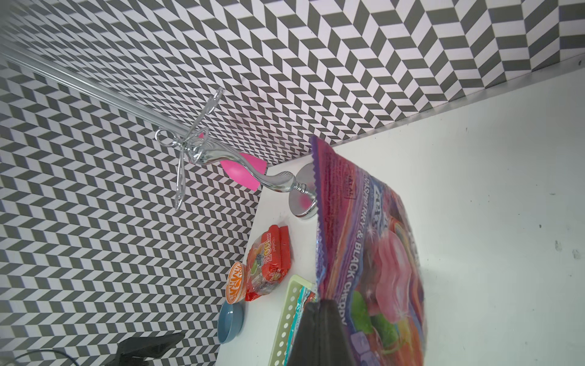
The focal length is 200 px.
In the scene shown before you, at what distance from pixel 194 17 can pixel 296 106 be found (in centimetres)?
22.3

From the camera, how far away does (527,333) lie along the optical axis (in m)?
0.210

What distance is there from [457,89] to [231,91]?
1.431ft

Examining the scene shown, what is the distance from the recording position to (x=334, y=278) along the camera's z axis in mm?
89

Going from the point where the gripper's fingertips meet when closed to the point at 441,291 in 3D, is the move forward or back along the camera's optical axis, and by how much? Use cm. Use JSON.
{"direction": "forward", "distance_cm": 17.9}

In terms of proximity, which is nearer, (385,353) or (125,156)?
(385,353)

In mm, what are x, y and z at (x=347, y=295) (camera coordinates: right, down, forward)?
(19, 44, 93)

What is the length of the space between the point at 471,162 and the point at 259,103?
42.4 cm

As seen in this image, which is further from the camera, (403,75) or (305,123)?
(305,123)

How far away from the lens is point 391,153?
0.397 meters

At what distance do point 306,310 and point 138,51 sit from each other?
0.569 metres

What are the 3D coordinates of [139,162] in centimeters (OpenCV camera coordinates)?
(-52.1, -8.5, 63.4)

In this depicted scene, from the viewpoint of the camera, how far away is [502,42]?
0.250m

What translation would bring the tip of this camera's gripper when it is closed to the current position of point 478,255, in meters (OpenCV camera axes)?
(0.216, 0.024, 0.162)

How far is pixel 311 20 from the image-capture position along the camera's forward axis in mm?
281

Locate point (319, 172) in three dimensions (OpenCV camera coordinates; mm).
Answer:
(6, -8, 94)

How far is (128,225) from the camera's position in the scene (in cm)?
60.5

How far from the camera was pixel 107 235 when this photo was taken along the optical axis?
1.885 ft

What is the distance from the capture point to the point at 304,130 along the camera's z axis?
0.541 meters

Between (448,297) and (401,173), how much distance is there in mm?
192

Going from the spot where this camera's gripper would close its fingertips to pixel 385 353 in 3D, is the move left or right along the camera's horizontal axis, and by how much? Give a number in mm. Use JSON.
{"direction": "right", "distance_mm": 40}

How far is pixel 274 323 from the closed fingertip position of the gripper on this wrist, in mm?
494

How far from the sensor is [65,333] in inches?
20.32

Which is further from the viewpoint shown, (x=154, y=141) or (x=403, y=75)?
(x=154, y=141)

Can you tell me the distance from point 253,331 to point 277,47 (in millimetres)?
628

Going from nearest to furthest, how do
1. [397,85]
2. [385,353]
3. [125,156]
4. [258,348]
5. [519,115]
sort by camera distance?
[385,353] < [519,115] < [397,85] < [258,348] < [125,156]

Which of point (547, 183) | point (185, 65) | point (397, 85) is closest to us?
point (547, 183)
